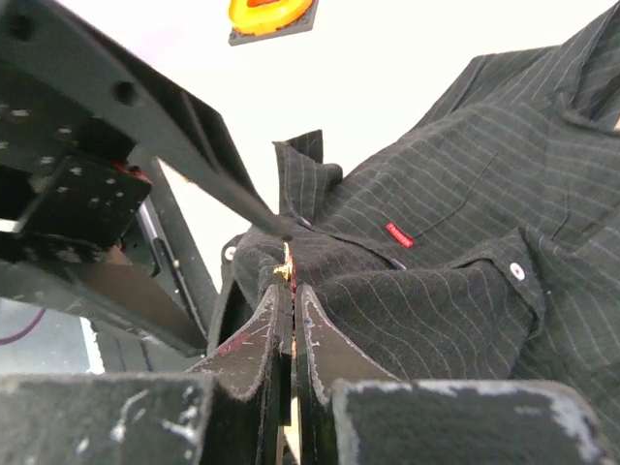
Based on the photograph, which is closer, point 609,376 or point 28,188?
point 28,188

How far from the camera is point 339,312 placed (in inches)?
7.36

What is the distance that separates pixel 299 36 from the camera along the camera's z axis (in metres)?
0.550

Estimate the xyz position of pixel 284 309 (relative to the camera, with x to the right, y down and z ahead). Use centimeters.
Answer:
(-0.7, 2.1, 11.6)

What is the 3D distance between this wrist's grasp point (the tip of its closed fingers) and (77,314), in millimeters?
89

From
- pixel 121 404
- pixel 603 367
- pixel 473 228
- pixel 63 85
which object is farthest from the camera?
pixel 473 228

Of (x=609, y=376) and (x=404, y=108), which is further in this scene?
(x=404, y=108)

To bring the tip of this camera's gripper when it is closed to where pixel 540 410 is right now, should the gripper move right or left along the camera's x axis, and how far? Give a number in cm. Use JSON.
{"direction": "right", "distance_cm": 2.4}

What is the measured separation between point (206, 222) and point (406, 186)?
0.243 m

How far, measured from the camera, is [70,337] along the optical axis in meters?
0.484

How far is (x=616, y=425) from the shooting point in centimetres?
26.8

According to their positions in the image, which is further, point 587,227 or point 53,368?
point 53,368

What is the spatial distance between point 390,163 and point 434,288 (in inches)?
6.37

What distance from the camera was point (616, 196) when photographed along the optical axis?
0.924 feet

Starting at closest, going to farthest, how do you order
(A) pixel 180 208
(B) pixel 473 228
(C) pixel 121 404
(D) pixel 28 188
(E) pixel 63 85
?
(C) pixel 121 404 < (E) pixel 63 85 < (D) pixel 28 188 < (B) pixel 473 228 < (A) pixel 180 208

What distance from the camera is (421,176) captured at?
13.59 inches

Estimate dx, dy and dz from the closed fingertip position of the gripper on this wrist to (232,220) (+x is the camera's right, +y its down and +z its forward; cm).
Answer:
(-8.1, -3.5, 32.3)

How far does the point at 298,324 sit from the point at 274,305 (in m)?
0.014

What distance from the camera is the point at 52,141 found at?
154mm

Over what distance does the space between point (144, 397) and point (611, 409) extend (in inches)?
13.27

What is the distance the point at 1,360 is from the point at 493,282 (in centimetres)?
57.3

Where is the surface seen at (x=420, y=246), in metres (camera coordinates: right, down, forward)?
(0.086, 0.011, 0.327)

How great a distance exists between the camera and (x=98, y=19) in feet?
2.067

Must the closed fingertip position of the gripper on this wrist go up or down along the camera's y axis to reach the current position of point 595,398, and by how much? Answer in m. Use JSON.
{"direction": "down", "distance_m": 0.092}

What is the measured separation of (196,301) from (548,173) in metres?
0.352

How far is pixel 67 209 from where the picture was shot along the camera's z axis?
0.178 m

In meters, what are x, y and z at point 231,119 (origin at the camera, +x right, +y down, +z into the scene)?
(-0.101, -0.144, 0.535)
